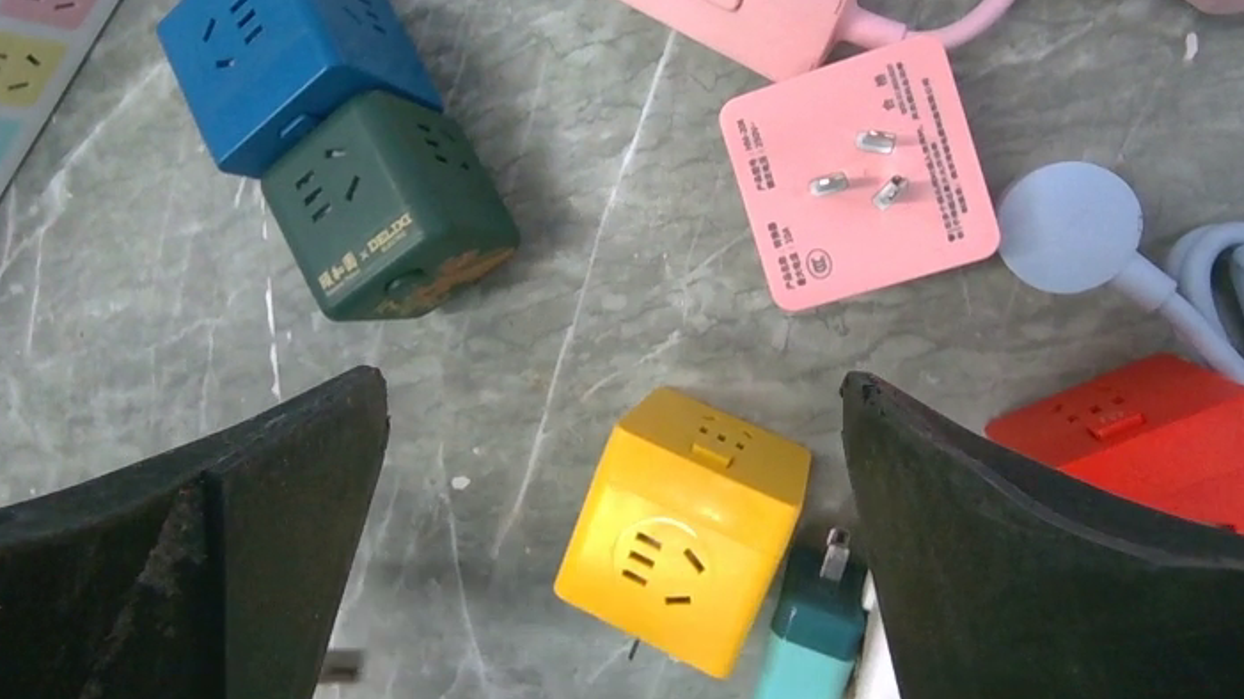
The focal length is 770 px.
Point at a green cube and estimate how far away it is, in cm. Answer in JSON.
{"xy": [393, 219], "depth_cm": 23.6}
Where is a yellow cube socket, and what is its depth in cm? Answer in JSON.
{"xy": [691, 508], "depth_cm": 22.1}
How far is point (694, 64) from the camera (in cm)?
26.9
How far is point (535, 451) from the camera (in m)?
0.30
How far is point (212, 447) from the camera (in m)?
0.10
